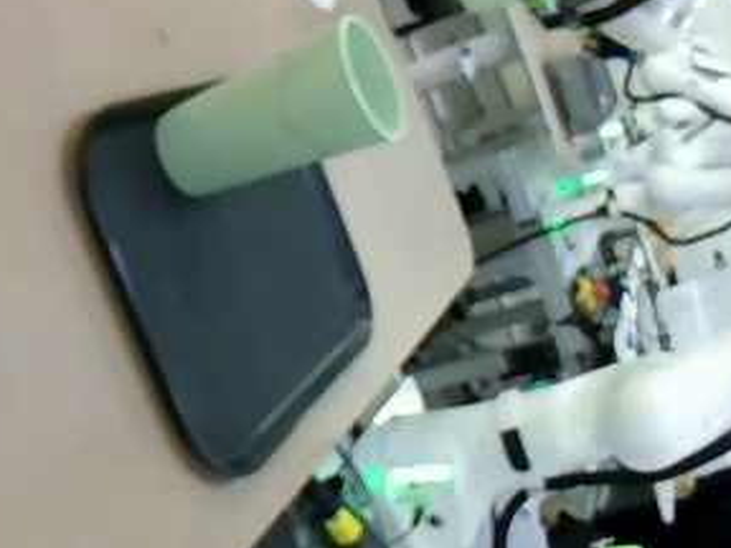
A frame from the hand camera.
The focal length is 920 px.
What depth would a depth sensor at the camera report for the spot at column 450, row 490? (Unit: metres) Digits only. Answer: 1.103
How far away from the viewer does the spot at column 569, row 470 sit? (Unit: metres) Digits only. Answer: 1.086
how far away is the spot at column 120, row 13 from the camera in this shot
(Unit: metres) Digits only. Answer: 0.639
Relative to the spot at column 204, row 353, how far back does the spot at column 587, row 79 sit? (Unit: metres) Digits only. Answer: 1.795
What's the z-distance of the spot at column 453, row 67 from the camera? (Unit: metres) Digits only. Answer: 2.650
